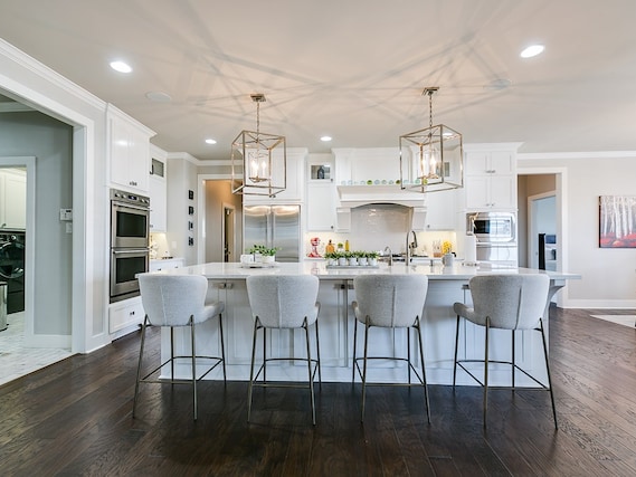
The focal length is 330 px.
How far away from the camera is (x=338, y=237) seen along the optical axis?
592 cm

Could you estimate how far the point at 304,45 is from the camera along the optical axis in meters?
2.57

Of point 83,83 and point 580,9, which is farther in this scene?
point 83,83

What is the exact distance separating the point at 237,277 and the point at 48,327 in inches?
103

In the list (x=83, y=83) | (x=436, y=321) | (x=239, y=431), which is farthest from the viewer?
(x=83, y=83)

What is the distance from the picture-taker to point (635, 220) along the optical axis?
567 cm

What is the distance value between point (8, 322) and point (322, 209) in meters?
4.86

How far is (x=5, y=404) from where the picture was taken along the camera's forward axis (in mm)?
2279

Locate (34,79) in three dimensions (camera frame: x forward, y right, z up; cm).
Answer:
(285, -245, 137)

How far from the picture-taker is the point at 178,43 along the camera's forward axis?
253cm

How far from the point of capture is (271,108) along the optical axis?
149 inches

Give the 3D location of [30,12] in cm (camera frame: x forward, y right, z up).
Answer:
(219, -191, 150)

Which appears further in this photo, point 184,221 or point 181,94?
point 184,221

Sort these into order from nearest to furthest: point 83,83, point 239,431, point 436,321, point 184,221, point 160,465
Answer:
point 160,465, point 239,431, point 436,321, point 83,83, point 184,221

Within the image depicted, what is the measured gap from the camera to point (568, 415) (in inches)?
88.1

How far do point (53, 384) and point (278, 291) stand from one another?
2104 mm

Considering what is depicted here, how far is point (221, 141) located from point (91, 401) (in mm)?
3704

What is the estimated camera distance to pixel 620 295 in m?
5.70

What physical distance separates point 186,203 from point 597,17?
17.7 feet

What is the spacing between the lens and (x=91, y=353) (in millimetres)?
3372

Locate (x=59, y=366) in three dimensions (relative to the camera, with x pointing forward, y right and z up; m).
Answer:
(3.00, -2.35, -1.17)

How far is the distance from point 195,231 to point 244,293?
3489mm

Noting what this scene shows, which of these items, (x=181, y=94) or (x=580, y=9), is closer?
(x=580, y=9)
